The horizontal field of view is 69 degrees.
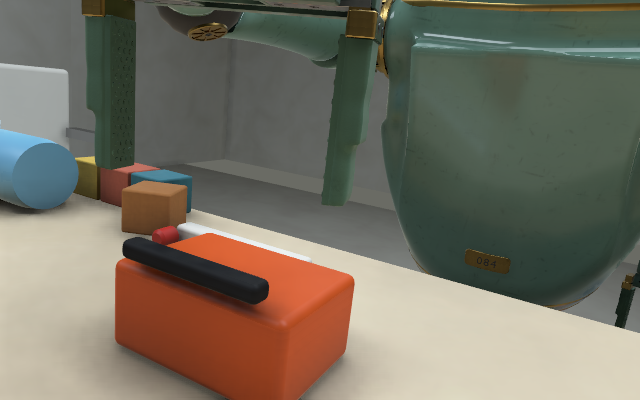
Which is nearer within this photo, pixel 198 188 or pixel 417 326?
pixel 417 326

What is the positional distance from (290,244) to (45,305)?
0.260m

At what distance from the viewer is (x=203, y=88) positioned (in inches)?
202.94

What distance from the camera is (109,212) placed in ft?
1.926

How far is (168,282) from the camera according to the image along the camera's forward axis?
0.273 meters

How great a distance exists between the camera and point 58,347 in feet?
0.975

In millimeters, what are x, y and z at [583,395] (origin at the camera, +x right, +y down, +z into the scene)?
(173, 129, 308)

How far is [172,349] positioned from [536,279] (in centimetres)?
51.6

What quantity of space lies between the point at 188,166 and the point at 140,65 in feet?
3.698

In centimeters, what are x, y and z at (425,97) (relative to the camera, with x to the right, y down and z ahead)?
(14.1, -13.7, 62.5)

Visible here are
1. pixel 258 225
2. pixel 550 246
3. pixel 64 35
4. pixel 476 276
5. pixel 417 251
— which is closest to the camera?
pixel 550 246

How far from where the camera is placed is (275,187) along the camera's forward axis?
4434 mm

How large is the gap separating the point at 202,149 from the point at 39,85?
347.7cm

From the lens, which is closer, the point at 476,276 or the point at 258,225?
the point at 476,276

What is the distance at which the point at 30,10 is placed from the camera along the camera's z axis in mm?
3440

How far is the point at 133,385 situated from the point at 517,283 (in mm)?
527

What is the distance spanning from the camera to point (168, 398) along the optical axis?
262 millimetres

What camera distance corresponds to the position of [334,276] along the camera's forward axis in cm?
30.3

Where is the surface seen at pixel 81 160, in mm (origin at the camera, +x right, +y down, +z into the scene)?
(-324, -54, 637)

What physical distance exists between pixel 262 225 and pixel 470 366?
290.4 centimetres

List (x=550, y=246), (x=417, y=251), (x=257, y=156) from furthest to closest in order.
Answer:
1. (x=257, y=156)
2. (x=417, y=251)
3. (x=550, y=246)

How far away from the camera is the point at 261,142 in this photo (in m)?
5.415

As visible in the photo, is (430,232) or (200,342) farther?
(430,232)
